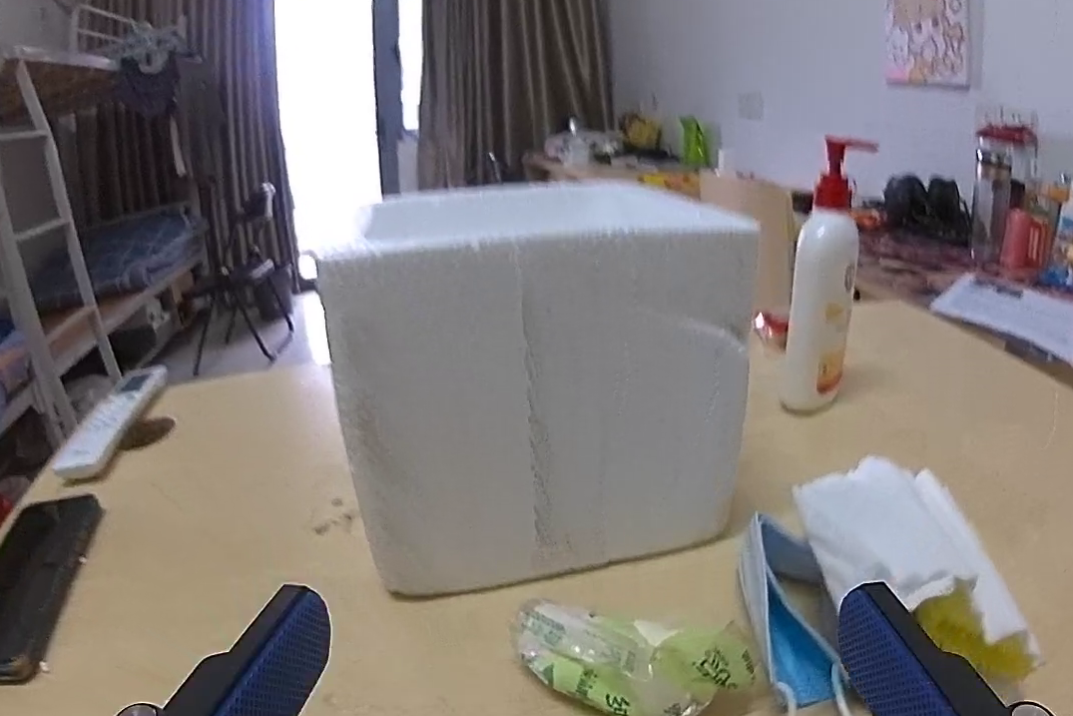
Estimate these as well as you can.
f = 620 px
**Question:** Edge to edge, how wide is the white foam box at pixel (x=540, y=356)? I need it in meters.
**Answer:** 0.170

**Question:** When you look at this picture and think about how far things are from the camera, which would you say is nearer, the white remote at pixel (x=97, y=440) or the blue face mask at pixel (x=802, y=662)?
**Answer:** blue face mask

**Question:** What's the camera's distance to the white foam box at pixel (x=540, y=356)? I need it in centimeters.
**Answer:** 23.5

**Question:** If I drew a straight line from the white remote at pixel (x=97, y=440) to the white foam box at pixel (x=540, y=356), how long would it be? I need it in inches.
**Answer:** 15.5

